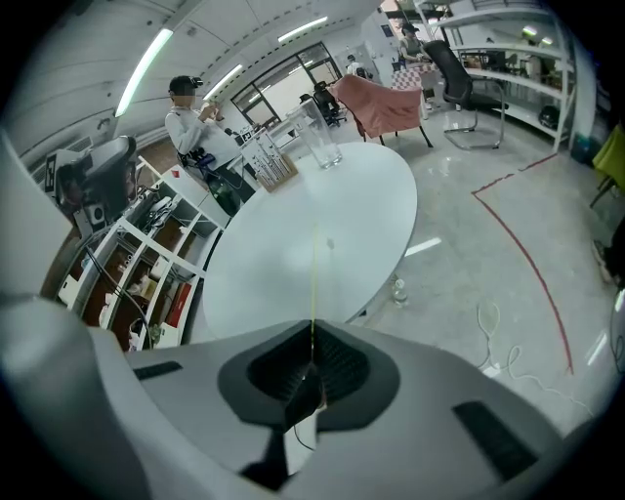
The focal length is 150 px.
distance camera to the table at 293,254	19.5 cm
the point at 292,281 observed depth	17.0 cm
the point at 200,225 compared to the point at 416,332, nearer	The point at 416,332
depth reading for the point at 214,181	105.5 cm
